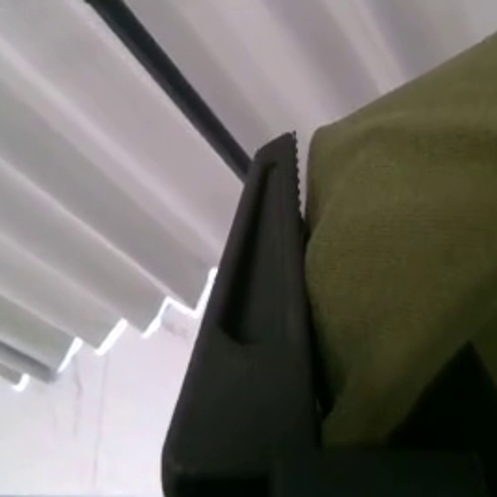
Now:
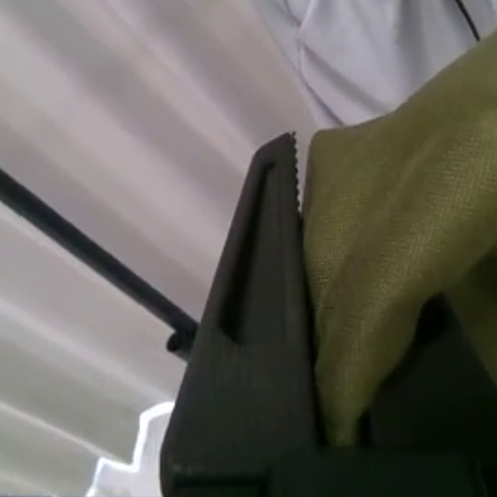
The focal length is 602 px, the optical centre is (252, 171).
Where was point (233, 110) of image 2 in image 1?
[376, 3]
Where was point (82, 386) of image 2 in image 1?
[166, 229]
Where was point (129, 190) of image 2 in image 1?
[250, 61]
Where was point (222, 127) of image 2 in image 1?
[359, 18]
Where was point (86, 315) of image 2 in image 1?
[183, 168]
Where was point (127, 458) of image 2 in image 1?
[191, 300]
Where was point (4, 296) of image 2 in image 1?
[113, 133]
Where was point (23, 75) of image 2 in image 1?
out of view
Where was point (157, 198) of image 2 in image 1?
[276, 74]
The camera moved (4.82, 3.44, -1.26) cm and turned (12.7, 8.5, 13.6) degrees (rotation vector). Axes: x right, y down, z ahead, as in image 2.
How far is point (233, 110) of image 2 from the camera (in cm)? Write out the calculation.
Same point in image 1: (376, 3)
Lens distortion: small
With the camera's turn undone = (376, 3) rotated by (-12.7, -8.5, -13.6) degrees = (257, 128)
Parallax in x = 257 - 233 = 24 px
Pixels from centre = 257 - 252 = 5 px
Depth = (focal length · move right - pixels from centre · move ahead) / parallax = (602 · 4.82 - 5 · (-1.26)) / 24 = (2901.64 - (-6.3)) / 24 = 2907.94 / 24 = 121.2 cm
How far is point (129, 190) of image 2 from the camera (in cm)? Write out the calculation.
Same point in image 1: (250, 61)
Lens distortion: small
With the camera's turn undone = (250, 61) rotated by (-12.7, -8.5, -13.6) degrees = (151, 208)
Parallax in x = 151 - 129 = 22 px
Pixels from centre = 151 - 252 = -101 px
Depth = (focal length · move right - pixels from centre · move ahead) / parallax = (602 · 4.82 - (-101) · (-1.26)) / 22 = (2901.64 - 127.26) / 22 = 2774.38 / 22 = 126.1 cm
